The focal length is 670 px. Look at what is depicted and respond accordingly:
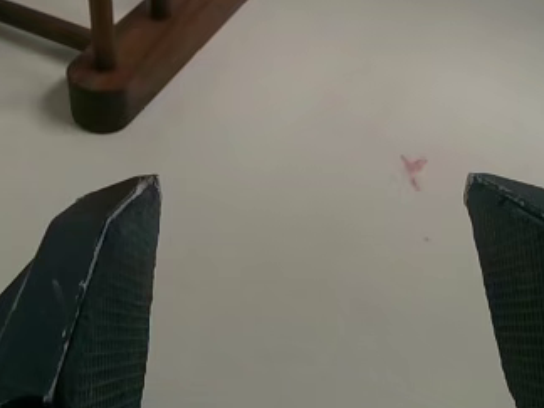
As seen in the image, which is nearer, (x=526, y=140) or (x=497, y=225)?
(x=497, y=225)

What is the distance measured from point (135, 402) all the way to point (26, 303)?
0.077 ft

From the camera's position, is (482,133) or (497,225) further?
(482,133)

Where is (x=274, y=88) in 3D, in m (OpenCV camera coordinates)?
(0.001, -0.045, 0.258)

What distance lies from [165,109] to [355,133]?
7.0 centimetres

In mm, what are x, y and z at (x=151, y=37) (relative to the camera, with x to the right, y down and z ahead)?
(-44, -61, 241)

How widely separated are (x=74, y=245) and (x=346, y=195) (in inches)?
6.11

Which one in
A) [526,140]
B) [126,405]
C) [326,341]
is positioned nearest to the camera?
[126,405]

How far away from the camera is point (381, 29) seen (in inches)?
11.58

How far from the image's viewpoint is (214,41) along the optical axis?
27.4 centimetres

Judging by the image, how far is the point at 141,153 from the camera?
22.5 cm

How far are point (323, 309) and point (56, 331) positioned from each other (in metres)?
0.13

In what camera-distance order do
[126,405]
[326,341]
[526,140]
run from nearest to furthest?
[126,405] < [326,341] < [526,140]

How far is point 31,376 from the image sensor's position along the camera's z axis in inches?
2.43

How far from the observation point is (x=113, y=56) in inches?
8.78

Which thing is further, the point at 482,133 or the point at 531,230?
the point at 482,133

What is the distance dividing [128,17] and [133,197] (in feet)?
0.57

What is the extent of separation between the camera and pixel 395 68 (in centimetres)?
27.5

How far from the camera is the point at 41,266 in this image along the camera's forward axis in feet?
0.24

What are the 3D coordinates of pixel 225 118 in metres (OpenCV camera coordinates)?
(-0.017, -0.031, 0.242)

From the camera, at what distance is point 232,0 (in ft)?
0.93

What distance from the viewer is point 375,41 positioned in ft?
0.94

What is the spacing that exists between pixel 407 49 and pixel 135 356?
23.0cm
